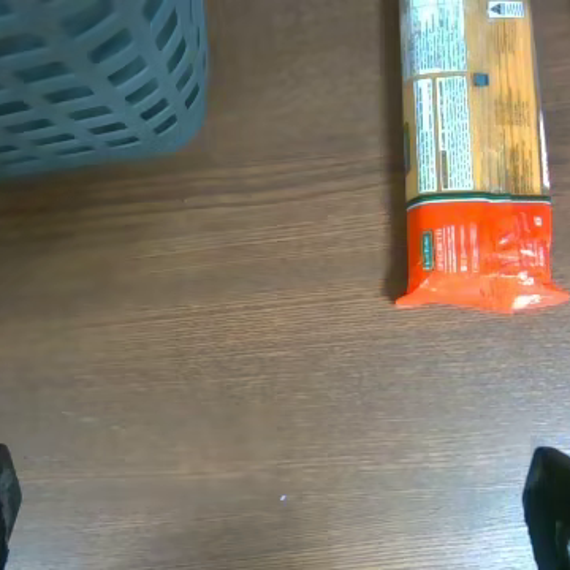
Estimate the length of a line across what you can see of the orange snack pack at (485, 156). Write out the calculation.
True size ≈ 8.5 cm
Opposite edges: (406, 155), (545, 157)
Apparent size = √((545 - 406)² + (157 - 155)²) = 139 px
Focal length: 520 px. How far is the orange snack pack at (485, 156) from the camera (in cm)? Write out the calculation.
Depth = focal length × true size / apparent size = 520 × 8.5 / 139 = 31.8 cm
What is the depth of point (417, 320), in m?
0.334
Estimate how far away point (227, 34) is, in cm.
38.3
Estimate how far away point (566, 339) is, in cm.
32.0
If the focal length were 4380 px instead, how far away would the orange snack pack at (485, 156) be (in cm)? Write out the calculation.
Depth = focal length × true size / apparent size = 4380 × 8.5 / 139 = 267.8 cm
